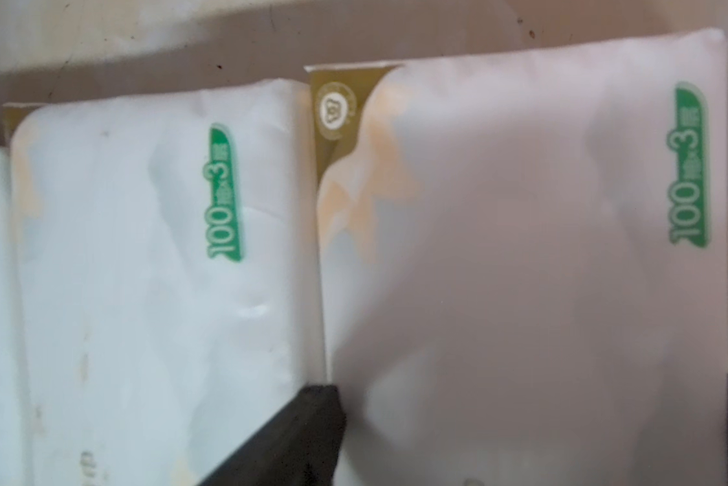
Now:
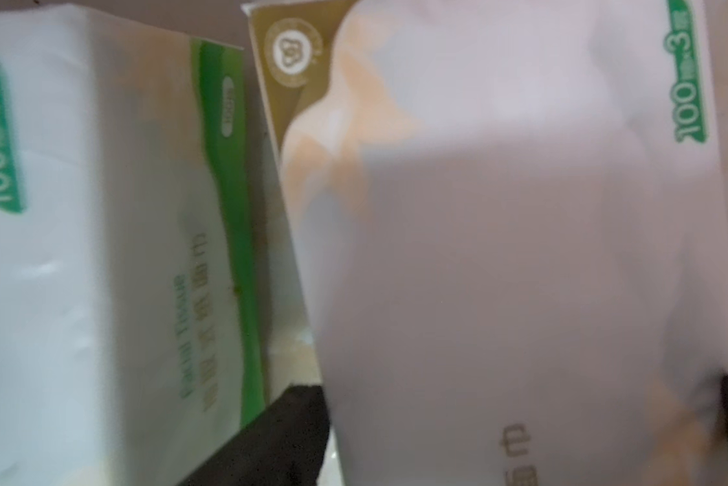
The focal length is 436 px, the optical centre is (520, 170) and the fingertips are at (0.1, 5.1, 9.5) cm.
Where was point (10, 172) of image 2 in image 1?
[235, 226]
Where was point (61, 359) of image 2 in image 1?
[268, 390]
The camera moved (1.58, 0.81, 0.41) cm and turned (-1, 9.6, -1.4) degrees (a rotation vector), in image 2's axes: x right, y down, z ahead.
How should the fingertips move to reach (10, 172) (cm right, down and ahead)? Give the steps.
In image 1: (235, 226)
Lens distortion: small
Corrected for the turn = (235, 226) rotated by (1, -9.6, 1.4) degrees = (116, 217)
Parallax in x = 116 - 10 = 106 px
Pixels from centre = 116 - 520 = -404 px
Depth = (focal length * move right - pixels from centre * move ahead) / parallax = (436 * 1.58 - (-404) * 0.41) / 106 = (688.88 - (-165.64)) / 106 = 854.52 / 106 = 8.1 cm
Right of the camera = (x - centre x) * depth / focal length = (10 - 520) * 8.1 / 436 = -9.5 cm
Down from the camera = (y - centre y) * depth / focal length = (172 - 170) * 8.1 / 436 = 0.0 cm
Offset = (right, down, depth) - fingertips = (-9.5, 0.0, 8.1) - (0.1, 5.1, 9.5) = (-9.6, -5.1, -1.4) cm
Between the fingers? no
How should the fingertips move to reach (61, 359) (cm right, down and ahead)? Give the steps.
In image 1: (268, 390)
Lens distortion: small
Corrected for the turn = (268, 390) rotated by (1, -9.6, 1.4) degrees = (156, 399)
Parallax in x = 156 - 61 = 95 px
Pixels from centre = 156 - 520 = -364 px
Depth = (focal length * move right - pixels from centre * move ahead) / parallax = (436 * 1.58 - (-364) * 0.41) / 95 = (688.88 - (-149.24)) / 95 = 838.12 / 95 = 8.8 cm
Right of the camera ~ -9.3 cm
Down from the camera ~ 3.6 cm
Offset = (right, down, depth) - fingertips = (-9.3, 3.6, 8.8) - (0.1, 5.1, 9.5) = (-9.4, -1.5, -0.7) cm
Between the fingers? no
